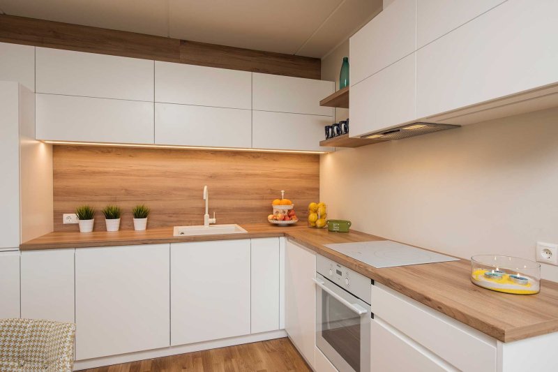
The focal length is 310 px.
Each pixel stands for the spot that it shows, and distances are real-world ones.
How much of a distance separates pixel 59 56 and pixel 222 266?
1902mm

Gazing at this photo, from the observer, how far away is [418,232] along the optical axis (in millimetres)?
1926

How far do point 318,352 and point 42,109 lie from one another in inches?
97.3

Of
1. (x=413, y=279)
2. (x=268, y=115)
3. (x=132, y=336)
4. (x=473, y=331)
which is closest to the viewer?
(x=473, y=331)

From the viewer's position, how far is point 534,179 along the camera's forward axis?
4.29ft

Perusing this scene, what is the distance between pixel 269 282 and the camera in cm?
247

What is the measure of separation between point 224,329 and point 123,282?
2.70ft

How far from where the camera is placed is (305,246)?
2104mm

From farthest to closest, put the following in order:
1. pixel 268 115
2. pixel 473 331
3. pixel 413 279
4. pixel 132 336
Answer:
1. pixel 268 115
2. pixel 132 336
3. pixel 413 279
4. pixel 473 331

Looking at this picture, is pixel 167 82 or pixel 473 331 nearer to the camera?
pixel 473 331

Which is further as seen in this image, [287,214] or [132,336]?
[287,214]

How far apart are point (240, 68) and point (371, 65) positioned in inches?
58.2

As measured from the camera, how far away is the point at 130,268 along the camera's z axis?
2146mm

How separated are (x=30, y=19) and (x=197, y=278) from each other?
7.76 feet

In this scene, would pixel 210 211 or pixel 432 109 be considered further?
pixel 210 211

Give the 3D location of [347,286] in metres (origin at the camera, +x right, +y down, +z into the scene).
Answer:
(0.35, 0.51, 1.58)

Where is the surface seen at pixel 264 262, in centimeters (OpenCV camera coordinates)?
(-12, 60, 245)

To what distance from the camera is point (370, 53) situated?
1.80 meters

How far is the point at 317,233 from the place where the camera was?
240cm

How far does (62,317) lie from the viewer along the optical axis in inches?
80.1

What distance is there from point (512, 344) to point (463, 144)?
1.09 meters

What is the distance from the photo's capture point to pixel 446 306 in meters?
0.99

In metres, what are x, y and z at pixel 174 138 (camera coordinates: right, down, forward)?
(-0.83, -0.38, 2.45)
